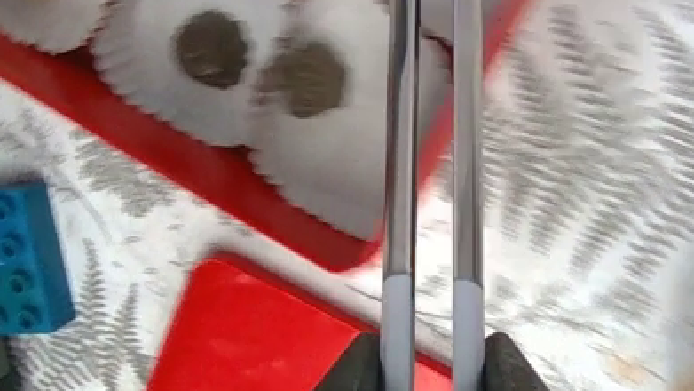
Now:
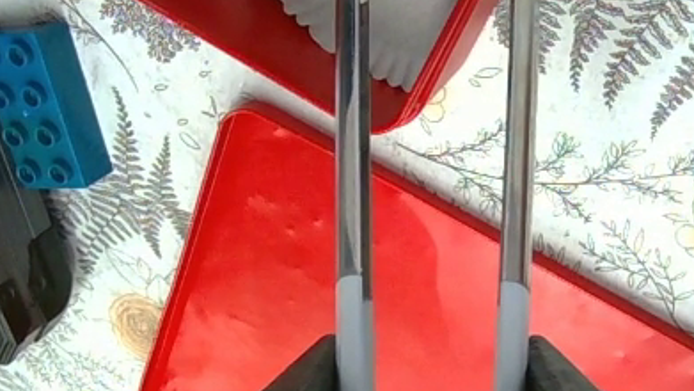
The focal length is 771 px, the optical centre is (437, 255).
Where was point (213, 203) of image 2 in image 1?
[176, 346]
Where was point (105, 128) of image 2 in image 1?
[73, 278]
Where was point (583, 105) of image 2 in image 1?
[515, 252]
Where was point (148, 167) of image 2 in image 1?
[113, 314]
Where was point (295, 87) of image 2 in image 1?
[268, 233]
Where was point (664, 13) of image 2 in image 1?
[579, 174]
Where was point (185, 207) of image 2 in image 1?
[147, 351]
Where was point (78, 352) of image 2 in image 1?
out of view
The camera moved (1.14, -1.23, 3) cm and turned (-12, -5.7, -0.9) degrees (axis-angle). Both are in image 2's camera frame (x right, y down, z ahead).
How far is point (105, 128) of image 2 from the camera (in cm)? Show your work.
Same point in image 1: (73, 278)
Lens distortion: small
With the camera's turn undone = (73, 278) rotated by (12, 5.7, 0.9) degrees = (159, 112)
Shift in x = 159 - 105 = 54 px
Pixels from centre = 159 - 437 = -278 px
Depth = (focal length * move right - pixels from centre * move ahead) / shift = (771 * 1.14 - (-278) * 3) / 54 = (878.94 - (-834)) / 54 = 1712.94 / 54 = 31.7 cm
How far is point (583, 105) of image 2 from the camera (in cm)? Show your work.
Same point in image 1: (515, 252)
Lens distortion: small
With the camera's turn undone = (515, 252) rotated by (12, 5.7, 0.9) degrees = (598, 88)
Shift in y = 88 - 105 = -17 px
Pixels from centre = 88 - 255 = -167 px
Depth = (focal length * move down - pixels from centre * move ahead) / shift = (771 * (-1.23) - (-167) * 3) / (-17) = (-948.33 - (-501)) / (-17) = -447.33 / (-17) = 26.3 cm
